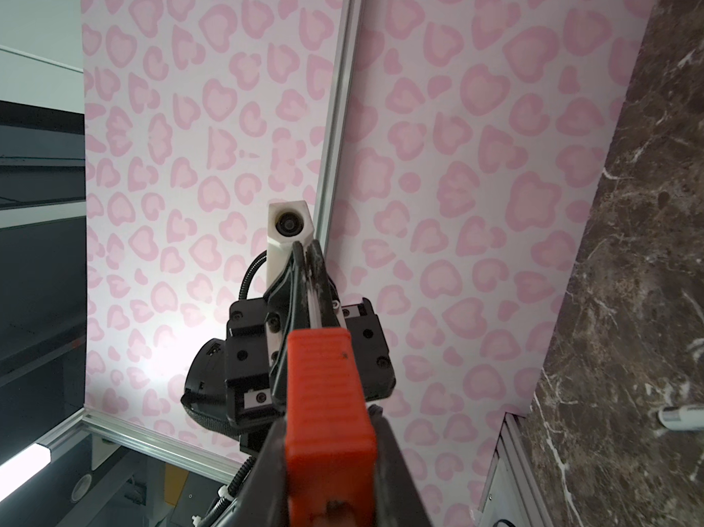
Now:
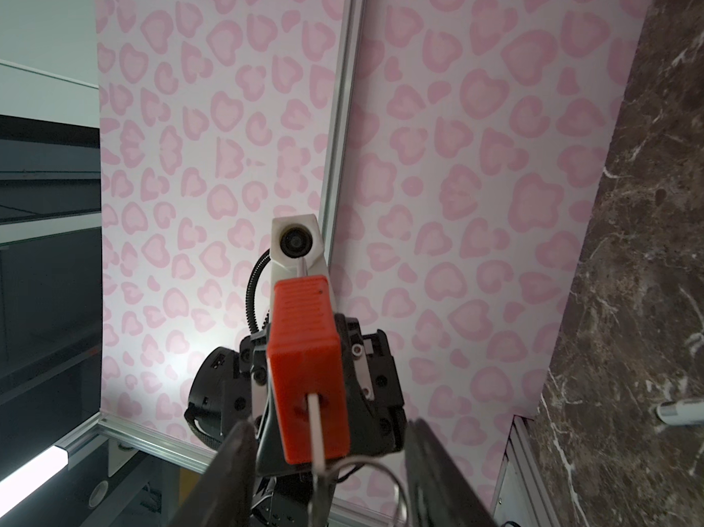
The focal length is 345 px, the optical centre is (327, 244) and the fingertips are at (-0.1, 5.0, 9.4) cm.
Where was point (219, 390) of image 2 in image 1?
[215, 379]
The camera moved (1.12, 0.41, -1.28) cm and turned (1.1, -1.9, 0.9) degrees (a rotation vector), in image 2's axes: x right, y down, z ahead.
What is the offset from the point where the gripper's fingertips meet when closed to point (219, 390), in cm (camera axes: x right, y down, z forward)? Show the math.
In image 1: (215, 379)
Lens distortion: small
With the camera's turn undone = (215, 379) rotated by (-1.1, 1.9, -0.9) degrees = (229, 387)
Parallax in x = 229 - 219 = 10 px
Pixels from centre = 229 - 327 = -98 px
Depth = (focal length · move right - pixels from centre · move ahead) / parallax = (345 · 1.12 - (-98) · (-1.28)) / 10 = (386.4 - 125.44) / 10 = 260.96 / 10 = 26.1 cm
Right of the camera ≈ -8.3 cm
Down from the camera ≈ 10.4 cm
From the fingertips = (right, down, depth) - fingertips = (-8.3, 10.4, 26.1) - (-0.1, 5.0, 9.4) = (-8.2, 5.4, 16.7) cm
Between the fingers? no
